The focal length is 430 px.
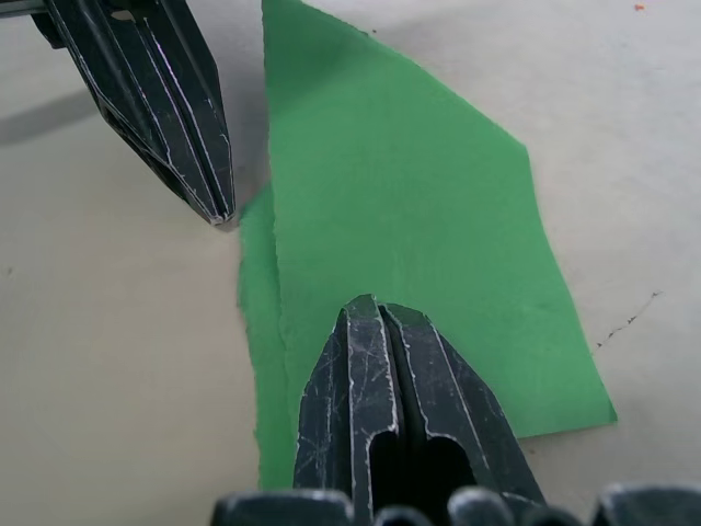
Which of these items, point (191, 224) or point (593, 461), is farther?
point (191, 224)

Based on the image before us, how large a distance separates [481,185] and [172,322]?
9.3cm

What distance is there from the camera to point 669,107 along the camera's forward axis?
14.1 centimetres

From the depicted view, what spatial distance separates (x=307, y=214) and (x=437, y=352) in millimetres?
60

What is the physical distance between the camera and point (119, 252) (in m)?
0.12

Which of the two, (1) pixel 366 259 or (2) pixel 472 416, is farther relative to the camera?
(1) pixel 366 259

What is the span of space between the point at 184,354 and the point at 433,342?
2.63 inches

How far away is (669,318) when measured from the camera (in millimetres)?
108

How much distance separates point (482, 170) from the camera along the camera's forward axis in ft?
0.41

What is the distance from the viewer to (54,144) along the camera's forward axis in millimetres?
145

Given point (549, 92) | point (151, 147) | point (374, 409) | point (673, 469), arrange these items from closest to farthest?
point (374, 409)
point (673, 469)
point (151, 147)
point (549, 92)

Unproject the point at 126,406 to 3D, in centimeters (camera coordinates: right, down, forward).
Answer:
(-5.5, 3.6, 10.4)

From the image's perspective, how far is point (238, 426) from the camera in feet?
0.33

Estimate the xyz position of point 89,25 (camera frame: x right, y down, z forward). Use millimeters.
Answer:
(-67, -60, 109)

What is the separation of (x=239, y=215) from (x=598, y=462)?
108mm

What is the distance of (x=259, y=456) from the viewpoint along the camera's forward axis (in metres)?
0.10

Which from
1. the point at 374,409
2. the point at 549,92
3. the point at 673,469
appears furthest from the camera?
the point at 549,92

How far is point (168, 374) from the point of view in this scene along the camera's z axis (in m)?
0.11

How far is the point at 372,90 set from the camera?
13.7 cm

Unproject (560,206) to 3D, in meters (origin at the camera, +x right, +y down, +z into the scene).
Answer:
(0.061, -0.015, 0.124)

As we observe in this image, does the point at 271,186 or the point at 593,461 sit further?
the point at 271,186

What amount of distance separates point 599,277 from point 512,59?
87 millimetres
